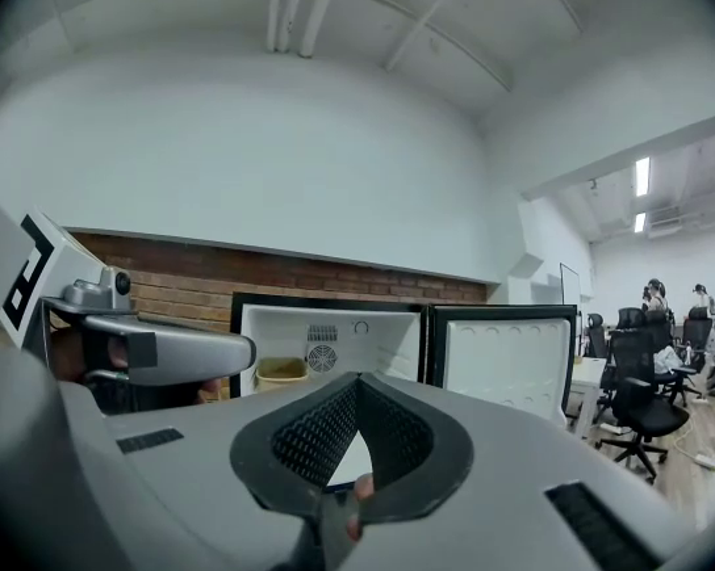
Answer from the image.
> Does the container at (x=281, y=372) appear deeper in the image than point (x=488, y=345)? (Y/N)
Y.
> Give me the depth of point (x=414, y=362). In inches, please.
Approximately 18.0 inches.
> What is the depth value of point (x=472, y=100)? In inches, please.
Approximately 50.8 inches.
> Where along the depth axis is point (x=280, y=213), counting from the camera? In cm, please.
Approximately 77.4 centimeters.
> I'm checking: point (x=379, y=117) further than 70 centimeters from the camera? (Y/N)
Y.
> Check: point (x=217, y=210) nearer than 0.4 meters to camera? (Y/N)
N.
